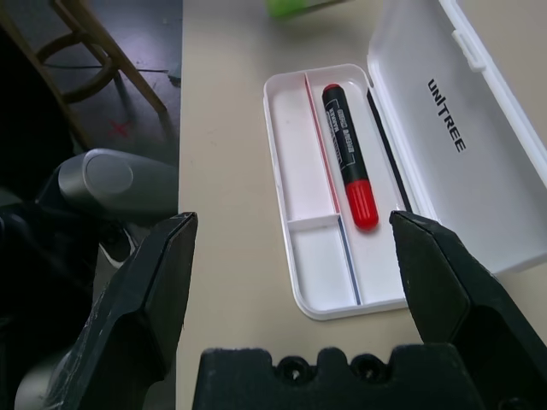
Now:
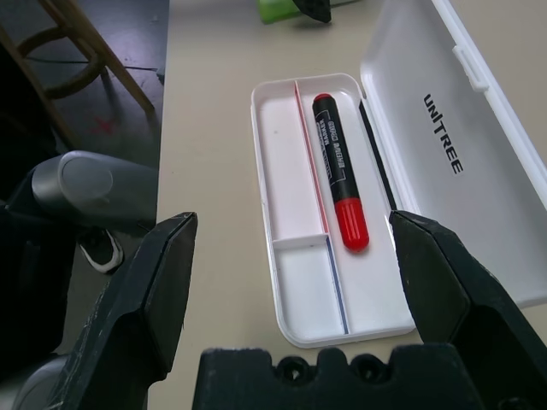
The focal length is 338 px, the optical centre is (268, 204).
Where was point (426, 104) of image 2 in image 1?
[430, 89]
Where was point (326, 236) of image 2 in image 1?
[337, 216]
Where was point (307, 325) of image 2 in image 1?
[321, 298]
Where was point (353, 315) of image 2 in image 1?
[365, 288]
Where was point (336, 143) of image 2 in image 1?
[345, 130]
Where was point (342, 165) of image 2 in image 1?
[351, 150]
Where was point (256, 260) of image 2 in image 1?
[273, 240]
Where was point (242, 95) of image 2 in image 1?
[254, 88]
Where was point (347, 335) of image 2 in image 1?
[360, 306]
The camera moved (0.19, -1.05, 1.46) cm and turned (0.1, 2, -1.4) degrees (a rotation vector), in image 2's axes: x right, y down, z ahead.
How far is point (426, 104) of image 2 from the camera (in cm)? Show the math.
Match in image 1: (430, 89)
Lens distortion: small
With the camera's turn undone = (430, 89) rotated by (-0.1, -2, 1.4) degrees = (418, 95)
Disparity in y = 95 − 104 = -9 px, too small to triangulate
Depth ≈ 19.5 cm
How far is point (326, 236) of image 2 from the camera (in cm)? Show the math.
Match in image 1: (337, 216)
Lens distortion: small
With the camera's turn undone = (337, 216) rotated by (-0.1, -2, 1.4) degrees = (324, 218)
Disparity in y = 218 − 236 = -18 px
Pixels from centre = 218 − 204 = 14 px
Depth = (focal length × move down − pixels from centre × move ahead) ÷ disparity = (338 × (-1.05) − 14 × 1.46) ÷ (-18) = (-354.9 − 20.44) ÷ (-18) = -375.34 ÷ (-18) = 20.9 cm
